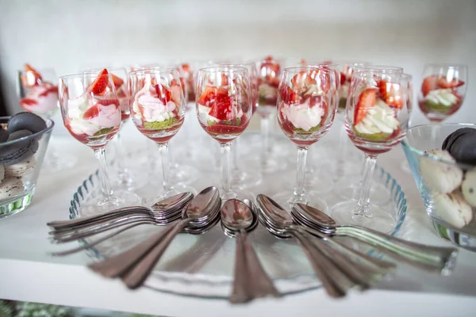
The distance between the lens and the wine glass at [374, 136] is 34 cm.
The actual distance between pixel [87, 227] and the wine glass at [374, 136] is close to 27 cm.
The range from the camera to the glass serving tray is 31 cm.
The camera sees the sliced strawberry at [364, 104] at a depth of 33 cm.
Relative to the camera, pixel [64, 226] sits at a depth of 31 cm.
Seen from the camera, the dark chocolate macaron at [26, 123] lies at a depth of 39 cm.
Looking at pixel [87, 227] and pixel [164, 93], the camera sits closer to pixel [87, 227].
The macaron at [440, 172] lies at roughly 30 cm from the camera.
